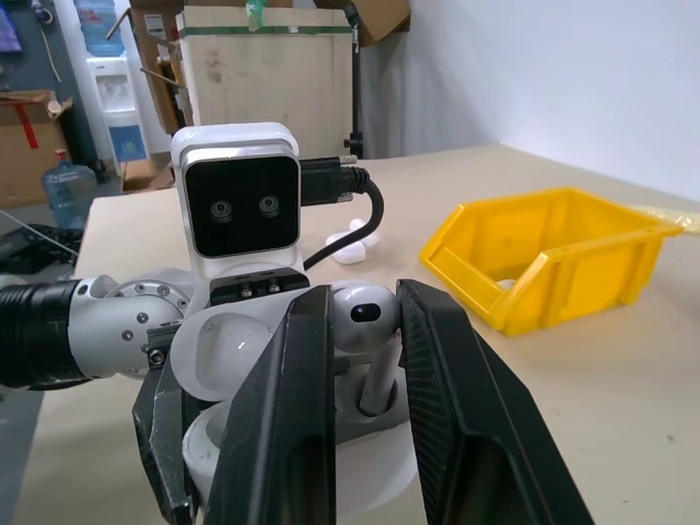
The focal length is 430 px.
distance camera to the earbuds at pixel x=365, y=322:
93 mm
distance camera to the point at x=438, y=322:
75 mm
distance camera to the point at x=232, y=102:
1125 mm
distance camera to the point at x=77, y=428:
255 mm
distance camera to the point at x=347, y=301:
93 mm
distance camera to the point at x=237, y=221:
154 mm
